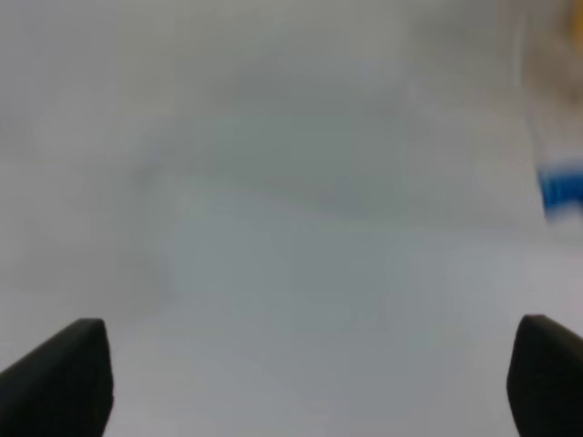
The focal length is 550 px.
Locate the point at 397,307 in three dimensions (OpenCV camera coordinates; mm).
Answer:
(31, 26, 169)

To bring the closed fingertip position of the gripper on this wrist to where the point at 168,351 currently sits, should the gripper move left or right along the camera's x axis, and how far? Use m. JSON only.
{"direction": "left", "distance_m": 0.039}

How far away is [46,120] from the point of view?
15.1cm

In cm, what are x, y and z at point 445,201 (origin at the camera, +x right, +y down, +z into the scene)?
(4.7, -0.6, 17.4)

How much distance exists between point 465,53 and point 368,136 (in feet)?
0.142

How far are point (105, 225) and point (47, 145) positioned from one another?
2.6cm

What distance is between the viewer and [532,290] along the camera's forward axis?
0.179 m

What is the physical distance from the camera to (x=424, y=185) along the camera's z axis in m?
0.173

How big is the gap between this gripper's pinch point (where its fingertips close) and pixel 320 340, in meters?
0.040

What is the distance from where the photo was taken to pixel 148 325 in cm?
15.4

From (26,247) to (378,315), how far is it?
0.101m

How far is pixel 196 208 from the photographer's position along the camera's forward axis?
0.519ft

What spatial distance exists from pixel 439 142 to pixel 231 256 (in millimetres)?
74

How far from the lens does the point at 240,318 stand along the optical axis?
0.159 m

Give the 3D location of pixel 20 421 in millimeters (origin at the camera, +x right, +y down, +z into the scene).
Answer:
(-43, 31, 88)

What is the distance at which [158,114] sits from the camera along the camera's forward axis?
0.158 m

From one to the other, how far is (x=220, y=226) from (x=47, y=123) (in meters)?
0.054

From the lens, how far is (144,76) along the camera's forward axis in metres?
0.158

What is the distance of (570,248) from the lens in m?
0.183

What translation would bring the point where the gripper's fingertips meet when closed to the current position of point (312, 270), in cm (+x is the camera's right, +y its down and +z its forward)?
(0.1, -1.6, 4.0)

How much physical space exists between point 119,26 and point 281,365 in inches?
4.20
